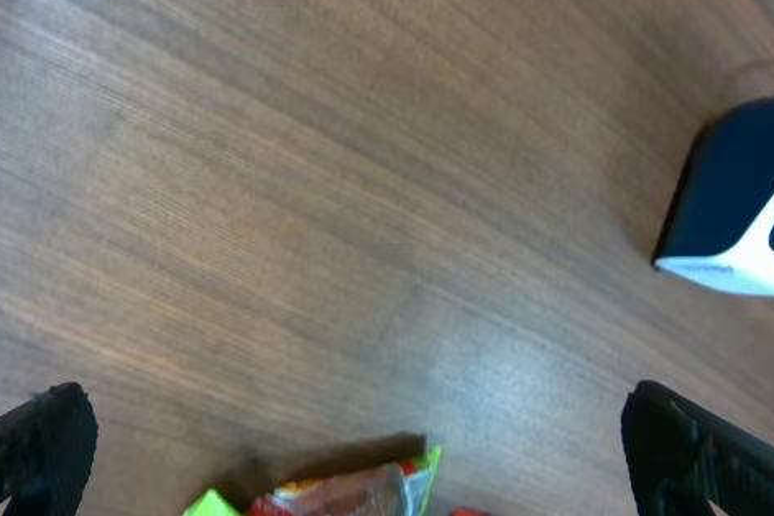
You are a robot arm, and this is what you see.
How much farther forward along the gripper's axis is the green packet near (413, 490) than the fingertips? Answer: Roughly 117 mm
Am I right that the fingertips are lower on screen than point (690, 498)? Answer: No
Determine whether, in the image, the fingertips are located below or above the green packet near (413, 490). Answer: Above
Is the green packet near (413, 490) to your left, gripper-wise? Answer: No
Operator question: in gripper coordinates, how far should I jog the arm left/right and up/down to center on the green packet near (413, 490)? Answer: Right: 28 mm / down: 175 mm
